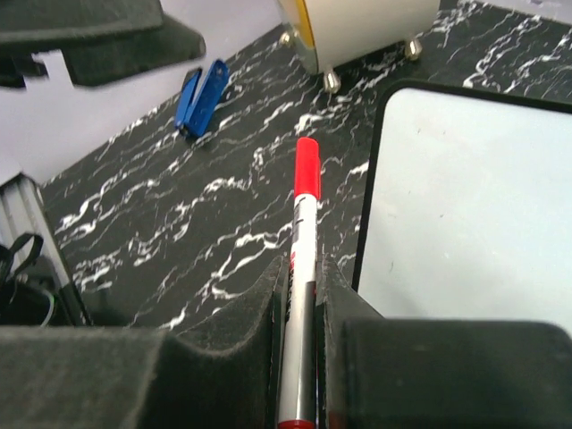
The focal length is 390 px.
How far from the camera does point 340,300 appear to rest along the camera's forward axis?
0.10 m

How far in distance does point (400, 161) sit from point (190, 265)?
29.1cm

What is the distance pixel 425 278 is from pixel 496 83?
34.2 cm

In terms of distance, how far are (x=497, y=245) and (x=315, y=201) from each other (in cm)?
12.4

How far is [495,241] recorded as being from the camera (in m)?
0.22

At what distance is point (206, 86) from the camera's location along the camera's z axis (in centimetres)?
61.5

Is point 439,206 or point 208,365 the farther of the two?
point 439,206

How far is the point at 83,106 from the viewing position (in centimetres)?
66.0

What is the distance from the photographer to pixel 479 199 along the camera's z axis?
0.709 ft

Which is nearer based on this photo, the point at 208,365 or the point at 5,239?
the point at 208,365

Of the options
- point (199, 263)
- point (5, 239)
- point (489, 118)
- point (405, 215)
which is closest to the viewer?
point (489, 118)

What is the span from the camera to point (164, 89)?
27.65 inches

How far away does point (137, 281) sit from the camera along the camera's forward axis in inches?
18.20

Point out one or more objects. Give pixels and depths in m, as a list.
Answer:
- white marker (305, 214): 0.160 m

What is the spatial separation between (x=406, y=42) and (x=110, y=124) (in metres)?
0.51

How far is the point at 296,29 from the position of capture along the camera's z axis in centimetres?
49.1

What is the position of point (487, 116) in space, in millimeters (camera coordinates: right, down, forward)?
(109, -53, 200)

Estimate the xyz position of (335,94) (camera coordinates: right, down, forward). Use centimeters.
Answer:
(7.2, -17.1, 54.9)
